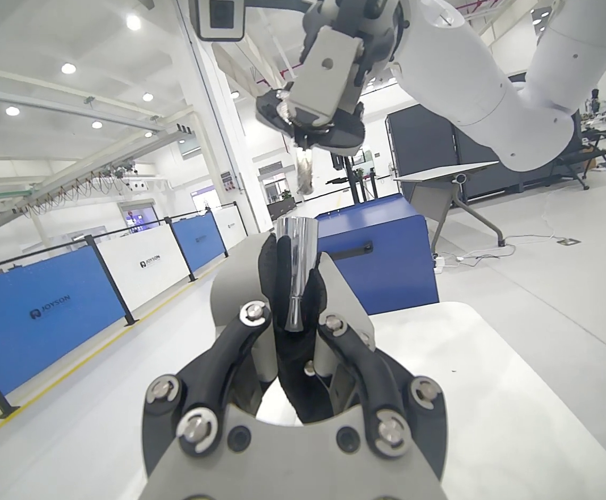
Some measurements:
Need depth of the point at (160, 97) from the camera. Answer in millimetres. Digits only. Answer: 4862
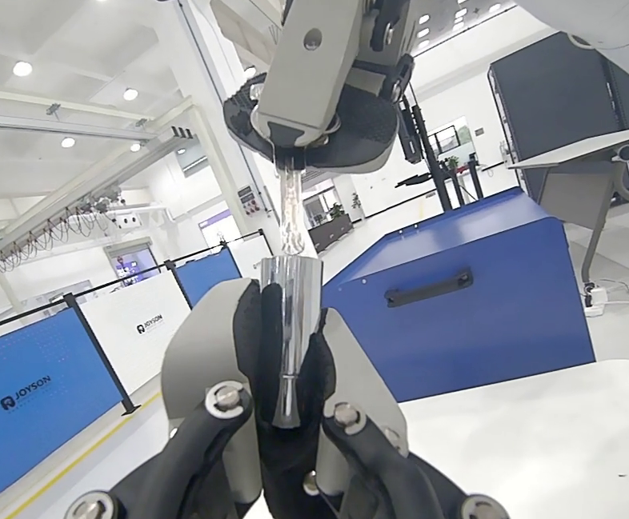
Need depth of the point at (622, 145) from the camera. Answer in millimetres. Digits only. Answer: 1961
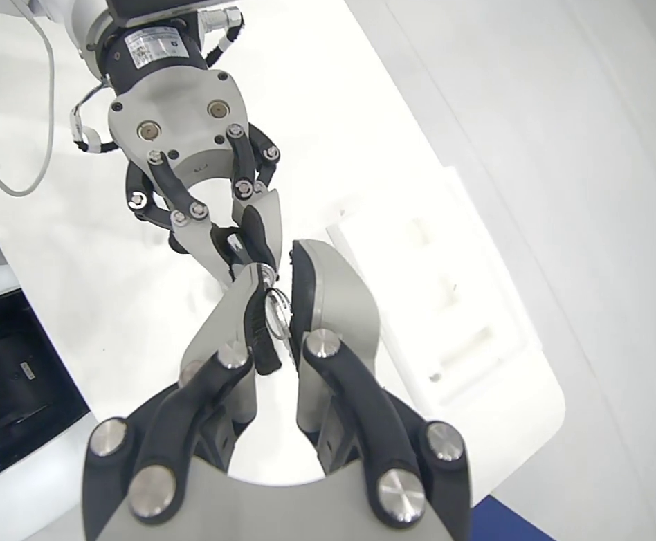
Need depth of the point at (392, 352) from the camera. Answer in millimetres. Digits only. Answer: 484
